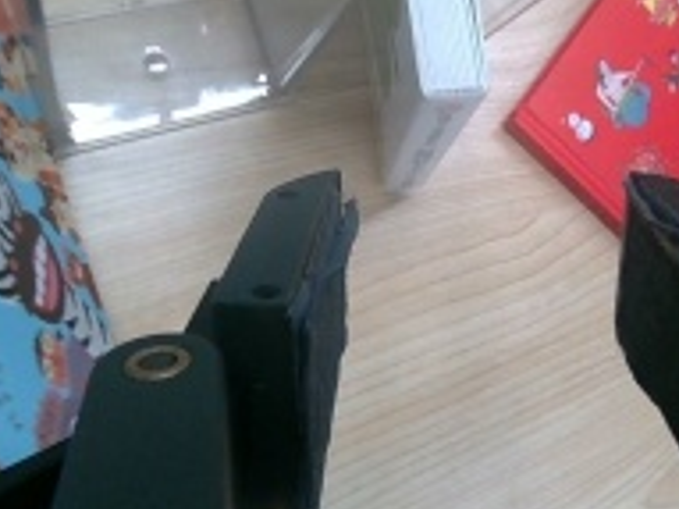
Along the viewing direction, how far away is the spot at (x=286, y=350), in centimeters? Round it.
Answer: 8cm from the camera.
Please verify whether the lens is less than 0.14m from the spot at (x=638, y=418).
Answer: No.
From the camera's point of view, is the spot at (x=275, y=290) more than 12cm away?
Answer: No.
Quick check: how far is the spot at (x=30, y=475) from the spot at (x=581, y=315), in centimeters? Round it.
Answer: Somewhere around 28cm.
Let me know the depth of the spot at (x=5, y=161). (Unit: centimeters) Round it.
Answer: Roughly 23cm from the viewpoint.
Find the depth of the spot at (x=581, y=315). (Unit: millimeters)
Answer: About 321mm.
